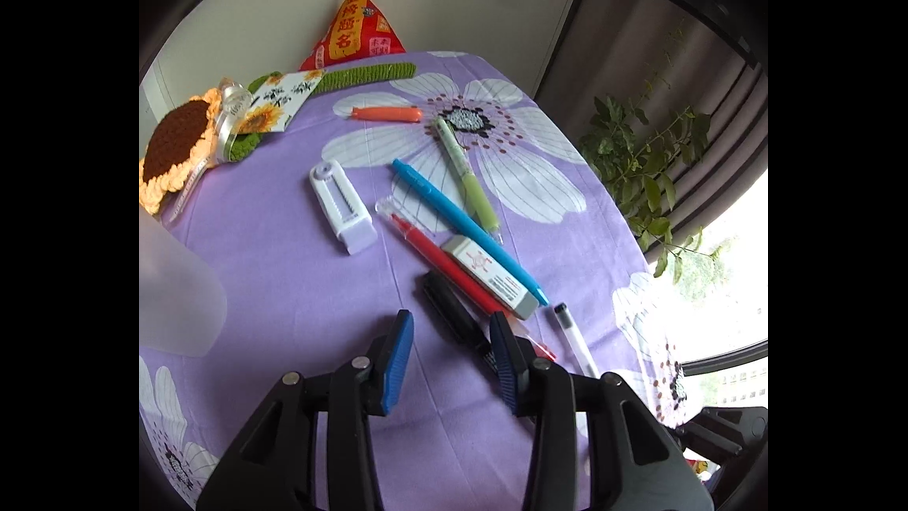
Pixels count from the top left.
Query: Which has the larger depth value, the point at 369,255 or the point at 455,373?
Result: point at 369,255
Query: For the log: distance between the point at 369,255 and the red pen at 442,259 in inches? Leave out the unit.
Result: 1.7
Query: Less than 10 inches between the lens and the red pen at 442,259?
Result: yes
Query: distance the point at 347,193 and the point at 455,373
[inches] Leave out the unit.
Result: 4.8
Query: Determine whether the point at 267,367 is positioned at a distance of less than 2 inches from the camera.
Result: no
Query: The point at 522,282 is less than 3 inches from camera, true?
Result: no
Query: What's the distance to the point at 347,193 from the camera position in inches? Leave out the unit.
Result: 5.4
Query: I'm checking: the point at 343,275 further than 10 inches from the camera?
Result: no
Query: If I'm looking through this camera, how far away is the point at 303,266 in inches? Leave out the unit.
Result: 5.1
